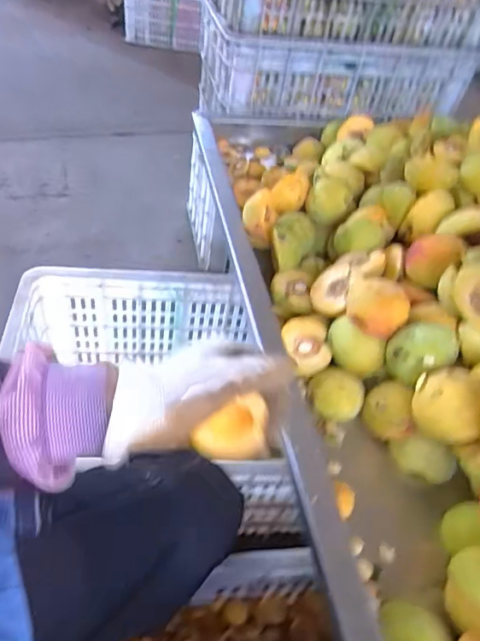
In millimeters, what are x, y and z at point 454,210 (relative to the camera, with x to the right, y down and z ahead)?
(240, -123, 583)

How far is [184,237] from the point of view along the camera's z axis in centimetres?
135.9

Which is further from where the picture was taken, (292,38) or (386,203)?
(292,38)

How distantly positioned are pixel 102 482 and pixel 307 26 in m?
0.902

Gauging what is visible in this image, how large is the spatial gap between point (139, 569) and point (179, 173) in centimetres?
141.5

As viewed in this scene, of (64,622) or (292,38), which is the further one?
(292,38)

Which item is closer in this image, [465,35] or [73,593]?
[73,593]

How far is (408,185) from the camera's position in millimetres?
629

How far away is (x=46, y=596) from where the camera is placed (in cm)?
30.8

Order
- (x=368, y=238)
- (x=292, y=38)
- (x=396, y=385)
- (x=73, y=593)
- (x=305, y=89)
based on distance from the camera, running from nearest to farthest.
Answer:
1. (x=73, y=593)
2. (x=396, y=385)
3. (x=368, y=238)
4. (x=292, y=38)
5. (x=305, y=89)

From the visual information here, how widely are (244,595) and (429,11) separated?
1024 mm

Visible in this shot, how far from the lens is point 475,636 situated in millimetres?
333

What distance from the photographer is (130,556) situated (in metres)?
0.326

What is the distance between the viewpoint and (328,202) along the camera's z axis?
2.185 feet

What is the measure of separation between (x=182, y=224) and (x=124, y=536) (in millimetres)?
1152

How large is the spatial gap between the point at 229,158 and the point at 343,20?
34.5 centimetres

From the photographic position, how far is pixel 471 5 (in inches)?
38.07

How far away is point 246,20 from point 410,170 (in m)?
0.500

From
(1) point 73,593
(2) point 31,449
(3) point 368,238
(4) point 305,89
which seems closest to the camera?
(2) point 31,449

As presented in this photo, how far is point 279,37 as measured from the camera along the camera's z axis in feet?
2.974

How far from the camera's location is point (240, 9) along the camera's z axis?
0.904m

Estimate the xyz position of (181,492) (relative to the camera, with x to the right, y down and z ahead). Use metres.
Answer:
(-0.045, 0.128, 0.353)

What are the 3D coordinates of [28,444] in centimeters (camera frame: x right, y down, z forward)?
(-12.8, 7.5, 27.8)
